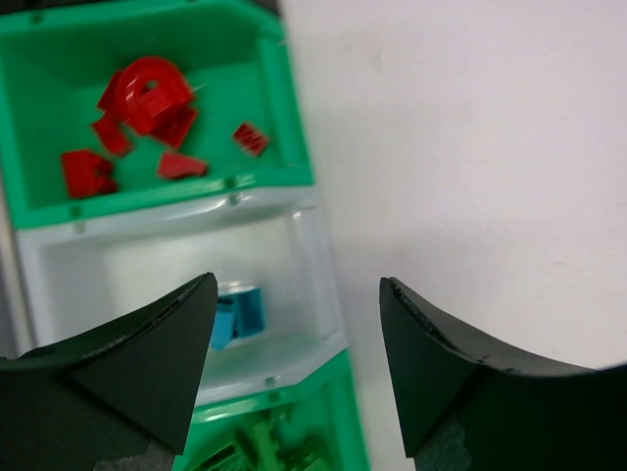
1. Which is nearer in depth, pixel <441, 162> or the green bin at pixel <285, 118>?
The green bin at pixel <285, 118>.
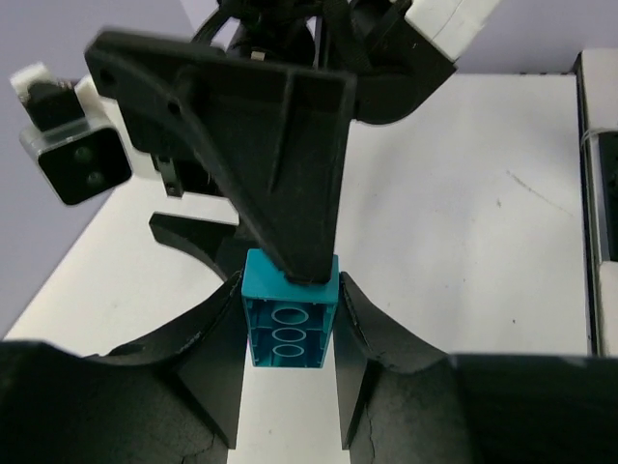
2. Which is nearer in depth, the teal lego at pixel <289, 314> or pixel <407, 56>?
The teal lego at pixel <289, 314>.
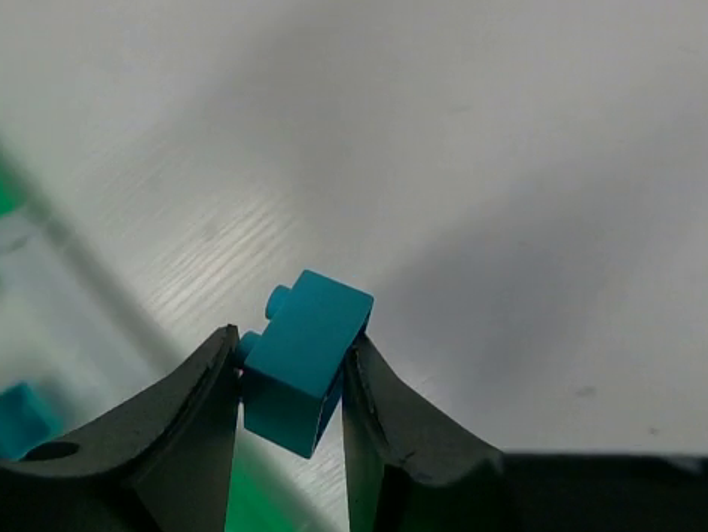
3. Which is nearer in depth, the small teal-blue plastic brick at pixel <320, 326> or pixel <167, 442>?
Pixel <167, 442>.
